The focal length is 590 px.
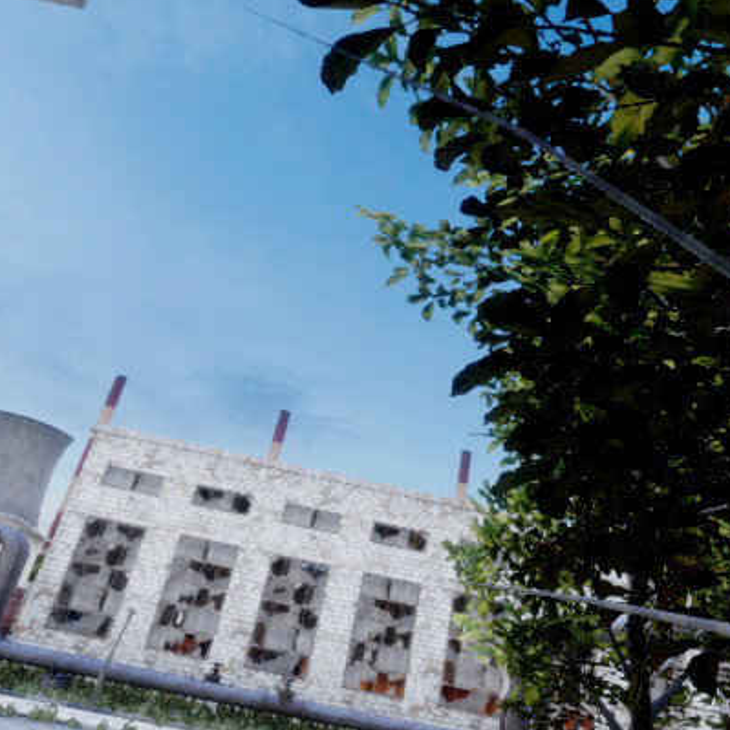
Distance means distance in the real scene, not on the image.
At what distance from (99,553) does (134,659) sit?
8.68m

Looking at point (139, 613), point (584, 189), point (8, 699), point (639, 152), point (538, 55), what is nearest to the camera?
point (538, 55)

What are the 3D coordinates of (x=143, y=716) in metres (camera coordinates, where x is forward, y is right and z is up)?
(19.54, -7.45, -11.95)

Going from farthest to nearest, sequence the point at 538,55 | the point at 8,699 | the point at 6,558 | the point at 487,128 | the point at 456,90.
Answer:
the point at 6,558, the point at 8,699, the point at 487,128, the point at 456,90, the point at 538,55

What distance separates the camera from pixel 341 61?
62.6 inches

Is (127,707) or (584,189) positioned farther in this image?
(127,707)

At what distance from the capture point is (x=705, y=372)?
2416mm

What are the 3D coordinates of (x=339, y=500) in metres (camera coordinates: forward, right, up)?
(29.51, -1.23, -6.98)

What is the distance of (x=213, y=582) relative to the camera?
1707 inches

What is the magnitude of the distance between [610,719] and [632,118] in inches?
241

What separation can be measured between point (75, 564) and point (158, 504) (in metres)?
5.85

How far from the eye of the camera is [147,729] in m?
18.1

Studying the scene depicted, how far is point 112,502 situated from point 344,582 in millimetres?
11934

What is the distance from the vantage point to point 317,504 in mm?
29350

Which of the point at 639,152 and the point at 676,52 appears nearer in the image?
the point at 639,152

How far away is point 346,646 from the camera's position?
87.1 feet

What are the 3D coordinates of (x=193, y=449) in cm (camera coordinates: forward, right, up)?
(2981, -861, -436)

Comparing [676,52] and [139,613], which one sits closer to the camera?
[676,52]

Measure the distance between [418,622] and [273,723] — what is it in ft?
26.9

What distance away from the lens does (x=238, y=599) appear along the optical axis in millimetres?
27130

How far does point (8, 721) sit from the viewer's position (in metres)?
15.7

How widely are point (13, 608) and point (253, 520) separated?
22.2 m

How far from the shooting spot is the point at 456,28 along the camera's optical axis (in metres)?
2.88
